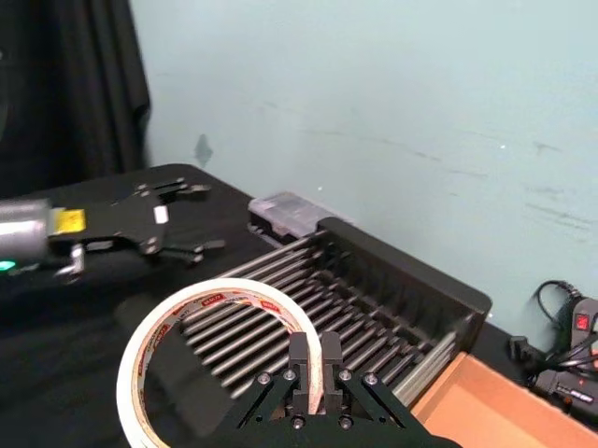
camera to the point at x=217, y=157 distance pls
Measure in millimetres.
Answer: Around 794 mm
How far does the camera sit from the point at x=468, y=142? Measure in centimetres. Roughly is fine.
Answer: Around 40 cm
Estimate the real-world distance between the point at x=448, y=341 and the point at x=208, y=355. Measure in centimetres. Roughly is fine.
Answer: Around 23 cm
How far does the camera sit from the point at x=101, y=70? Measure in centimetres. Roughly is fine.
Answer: Around 89 cm
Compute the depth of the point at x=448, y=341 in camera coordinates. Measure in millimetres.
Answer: Around 312 mm
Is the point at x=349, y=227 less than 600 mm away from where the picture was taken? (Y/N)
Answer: Y
